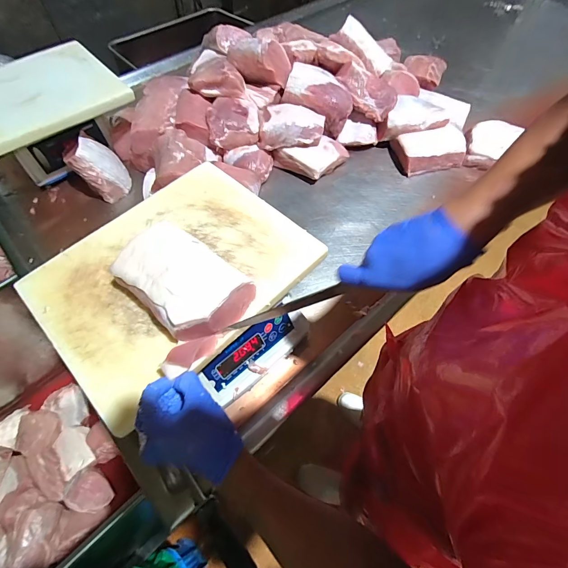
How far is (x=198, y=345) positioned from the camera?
0.423m

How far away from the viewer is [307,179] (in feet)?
2.773

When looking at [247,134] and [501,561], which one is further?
[247,134]

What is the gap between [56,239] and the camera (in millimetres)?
761

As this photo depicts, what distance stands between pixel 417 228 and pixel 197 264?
27.9 centimetres

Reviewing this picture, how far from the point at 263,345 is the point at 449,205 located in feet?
1.143

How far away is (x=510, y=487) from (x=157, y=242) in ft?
1.432

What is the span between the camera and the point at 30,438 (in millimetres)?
1090

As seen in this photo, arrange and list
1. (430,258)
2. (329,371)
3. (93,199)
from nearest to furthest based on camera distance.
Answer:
(430,258) → (329,371) → (93,199)

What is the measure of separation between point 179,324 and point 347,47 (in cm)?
90.7

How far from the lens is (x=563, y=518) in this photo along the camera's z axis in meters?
0.130

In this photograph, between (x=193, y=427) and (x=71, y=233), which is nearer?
(x=193, y=427)

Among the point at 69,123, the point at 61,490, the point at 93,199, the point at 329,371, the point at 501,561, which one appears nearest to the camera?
the point at 501,561

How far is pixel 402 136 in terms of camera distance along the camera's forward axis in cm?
87.9

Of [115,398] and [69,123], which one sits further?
[69,123]

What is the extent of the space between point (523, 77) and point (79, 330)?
5.603 feet

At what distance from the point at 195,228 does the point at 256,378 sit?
0.270 metres

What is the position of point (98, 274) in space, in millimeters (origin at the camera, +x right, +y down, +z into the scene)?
(-286, -15, 507)

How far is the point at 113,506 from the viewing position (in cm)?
101.0

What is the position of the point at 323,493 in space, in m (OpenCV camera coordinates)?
(0.139, 0.736, 1.155)

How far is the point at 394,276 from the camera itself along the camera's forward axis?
345 mm

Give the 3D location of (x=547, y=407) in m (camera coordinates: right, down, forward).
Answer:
(0.119, 0.056, 0.148)

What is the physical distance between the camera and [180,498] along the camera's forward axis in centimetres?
49.0
